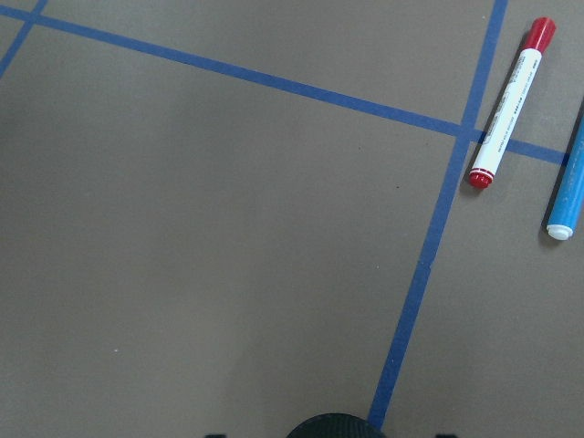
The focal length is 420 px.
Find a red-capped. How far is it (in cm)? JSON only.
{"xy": [542, 31], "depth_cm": 31.4}
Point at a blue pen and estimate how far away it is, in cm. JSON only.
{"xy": [567, 210], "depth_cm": 27.5}
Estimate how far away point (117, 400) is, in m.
0.287
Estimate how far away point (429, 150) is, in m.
0.311
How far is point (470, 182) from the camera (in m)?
0.295
